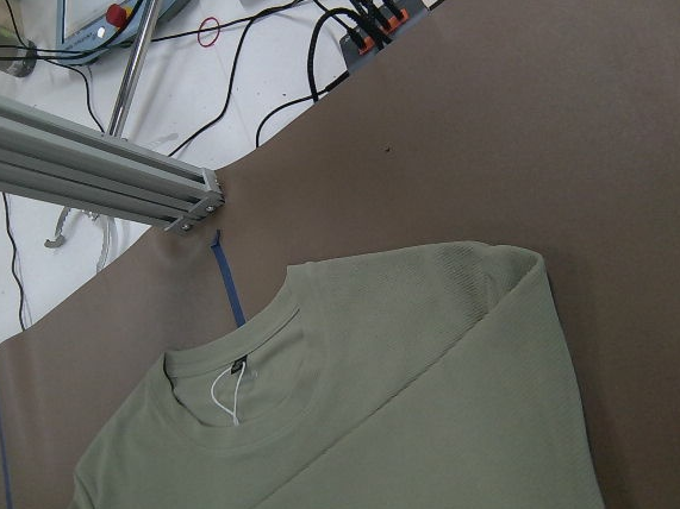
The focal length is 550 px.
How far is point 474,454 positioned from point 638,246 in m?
0.167

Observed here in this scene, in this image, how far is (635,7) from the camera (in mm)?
349

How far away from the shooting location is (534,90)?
376 millimetres

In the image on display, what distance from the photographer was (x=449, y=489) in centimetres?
36.9

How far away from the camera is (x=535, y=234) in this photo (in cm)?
36.5

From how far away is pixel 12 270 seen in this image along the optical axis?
0.894 meters

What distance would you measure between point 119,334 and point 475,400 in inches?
14.81

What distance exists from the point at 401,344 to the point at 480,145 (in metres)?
0.154

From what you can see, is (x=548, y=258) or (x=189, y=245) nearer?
(x=548, y=258)

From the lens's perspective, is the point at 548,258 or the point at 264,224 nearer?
the point at 548,258

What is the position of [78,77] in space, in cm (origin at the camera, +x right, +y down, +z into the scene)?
(-42.2, -28.5, 87.5)

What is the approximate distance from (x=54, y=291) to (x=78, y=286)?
0.059 metres

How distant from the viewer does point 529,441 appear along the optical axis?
34.8 centimetres

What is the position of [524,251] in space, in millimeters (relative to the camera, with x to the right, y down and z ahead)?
(121, -2, 363)

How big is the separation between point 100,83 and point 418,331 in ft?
2.264

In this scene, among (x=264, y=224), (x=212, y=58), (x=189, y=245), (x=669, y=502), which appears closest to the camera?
(x=669, y=502)

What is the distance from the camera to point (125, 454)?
53.6 centimetres

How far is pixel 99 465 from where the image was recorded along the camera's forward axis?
1.802 feet

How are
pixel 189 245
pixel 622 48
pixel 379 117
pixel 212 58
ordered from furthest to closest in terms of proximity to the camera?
pixel 212 58 > pixel 189 245 > pixel 379 117 > pixel 622 48

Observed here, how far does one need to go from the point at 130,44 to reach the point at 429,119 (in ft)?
1.892

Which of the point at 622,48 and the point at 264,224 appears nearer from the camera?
the point at 622,48

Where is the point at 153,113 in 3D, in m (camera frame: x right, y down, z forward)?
(-0.260, -0.197, 0.759)

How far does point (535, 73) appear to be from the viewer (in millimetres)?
378
